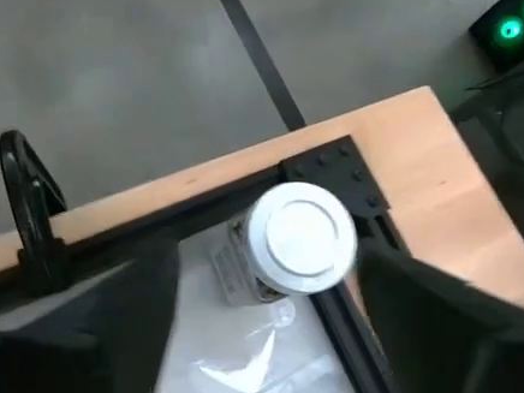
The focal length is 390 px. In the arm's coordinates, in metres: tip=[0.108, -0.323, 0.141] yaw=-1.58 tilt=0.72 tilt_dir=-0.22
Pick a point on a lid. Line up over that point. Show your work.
Lid: at (302, 232)
Going straight down, the gripper lands at: (208, 292)
Error right in the image ≈ 0.024 m
Error up in the image ≈ 0.015 m
Image right, in the arm's axes = (cos(yaw), sin(yaw)) = (cos(-1.58), sin(-1.58)) = (-0.009, -1.000)
Image up, in the arm's axes = (-sin(yaw), cos(yaw)) = (1.000, -0.009)
Move = error right × image right + error up × image up = 0.024 × (-0.009, -1.000) + 0.015 × (1.000, -0.009) = (0.015, -0.024) m
Target = tip + move = (0.108, -0.323) + (0.015, -0.024) = (0.123, -0.347) m
Length of the move = √(0.015² + (-0.024)²) = 0.028 m
Lined up before the move (within 0.02 m)? 0.028 ≥ 0.02, so no
